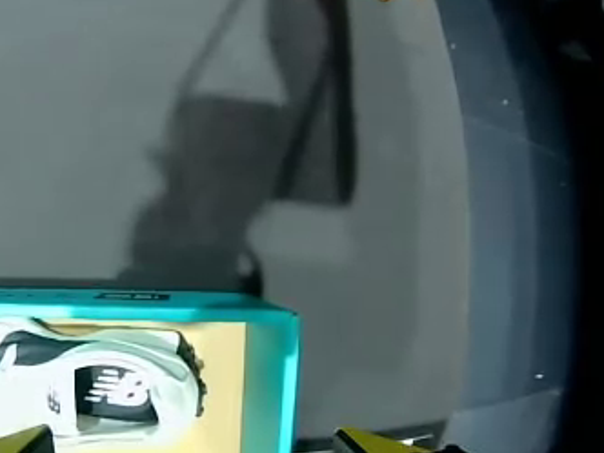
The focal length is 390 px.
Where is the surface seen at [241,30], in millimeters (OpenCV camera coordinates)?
(-55, -225, 394)

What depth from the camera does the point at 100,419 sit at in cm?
25.8

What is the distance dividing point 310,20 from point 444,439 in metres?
0.55

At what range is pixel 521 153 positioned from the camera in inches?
22.68

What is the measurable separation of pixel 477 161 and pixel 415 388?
35.6cm

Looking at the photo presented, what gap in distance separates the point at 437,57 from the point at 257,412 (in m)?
0.49

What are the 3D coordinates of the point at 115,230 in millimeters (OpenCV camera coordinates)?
(-173, 0, 332)

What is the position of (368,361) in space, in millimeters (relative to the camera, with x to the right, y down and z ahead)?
(78, 144, 404)

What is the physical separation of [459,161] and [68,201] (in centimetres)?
45.7

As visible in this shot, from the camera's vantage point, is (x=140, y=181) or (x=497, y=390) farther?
(x=497, y=390)

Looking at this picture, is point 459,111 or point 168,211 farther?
point 459,111

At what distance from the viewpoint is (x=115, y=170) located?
338 millimetres

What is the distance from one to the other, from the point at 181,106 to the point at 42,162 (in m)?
0.15

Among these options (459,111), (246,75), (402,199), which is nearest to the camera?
(246,75)

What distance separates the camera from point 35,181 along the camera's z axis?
1.020 feet

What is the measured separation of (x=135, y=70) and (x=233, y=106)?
110mm

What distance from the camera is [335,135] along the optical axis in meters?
0.41

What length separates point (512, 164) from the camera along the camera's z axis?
0.57 m

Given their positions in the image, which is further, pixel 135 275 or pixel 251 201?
pixel 251 201

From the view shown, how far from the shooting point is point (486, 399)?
55.4cm

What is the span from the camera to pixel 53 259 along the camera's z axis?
1.016ft

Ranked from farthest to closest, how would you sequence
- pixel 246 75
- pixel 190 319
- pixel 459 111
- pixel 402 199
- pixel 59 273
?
pixel 459 111, pixel 402 199, pixel 246 75, pixel 59 273, pixel 190 319

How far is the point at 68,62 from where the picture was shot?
332mm
